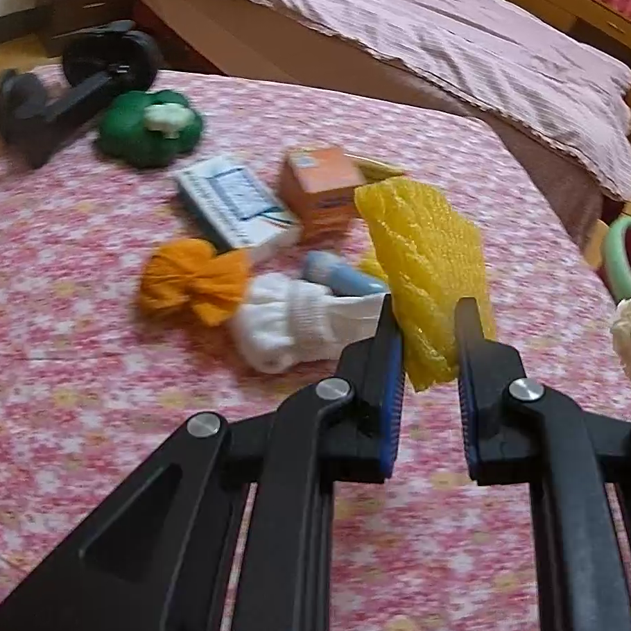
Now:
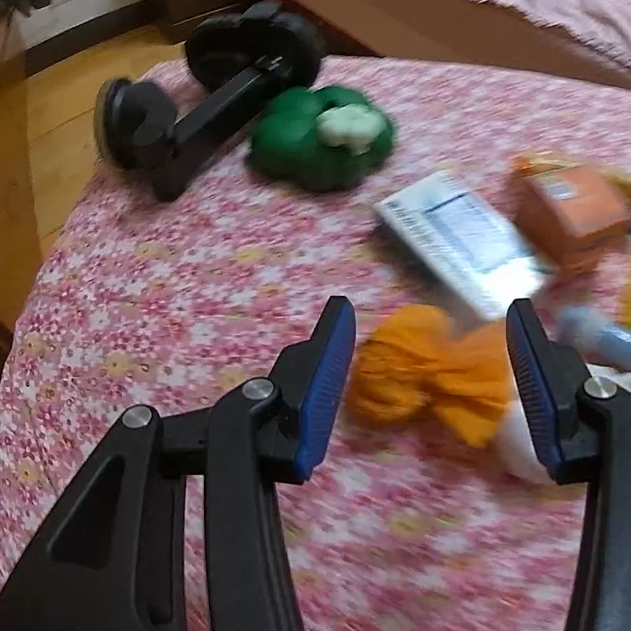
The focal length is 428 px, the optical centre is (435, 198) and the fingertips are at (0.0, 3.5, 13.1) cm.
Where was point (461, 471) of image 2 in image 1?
[214, 363]
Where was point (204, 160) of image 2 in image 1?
[63, 140]
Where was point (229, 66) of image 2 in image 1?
[89, 69]
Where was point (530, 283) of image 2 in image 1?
[278, 230]
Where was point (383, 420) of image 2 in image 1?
[156, 311]
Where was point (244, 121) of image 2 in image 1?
[95, 112]
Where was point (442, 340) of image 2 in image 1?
[203, 258]
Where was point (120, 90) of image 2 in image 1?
[10, 79]
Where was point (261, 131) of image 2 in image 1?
[105, 119]
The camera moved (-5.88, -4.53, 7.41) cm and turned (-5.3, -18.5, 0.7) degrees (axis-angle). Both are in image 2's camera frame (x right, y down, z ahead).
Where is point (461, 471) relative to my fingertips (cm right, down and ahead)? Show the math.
Match in image 1: (214, 363)
Lens distortion: too large to triangulate
Depth by eye ~ 15.1 cm
Right of the camera ~ 1.1 cm
Down from the camera ~ 11.4 cm
Offset = (right, down, depth) - fingertips = (1.1, 11.4, 15.1) - (0.0, 3.5, 13.1) = (1.1, 7.9, 2.0) cm
Between the fingers? no
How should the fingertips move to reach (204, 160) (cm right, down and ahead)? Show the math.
Match in image 1: (63, 140)
Lens distortion: too large to triangulate
Depth by eye ~ 23.5 cm
Right of the camera ~ -14.3 cm
Down from the camera ~ -2.3 cm
Offset = (right, down, depth) - fingertips = (-14.3, -2.3, 23.5) - (0.0, 3.5, 13.1) = (-14.3, -5.8, 10.4) cm
Between the fingers? no
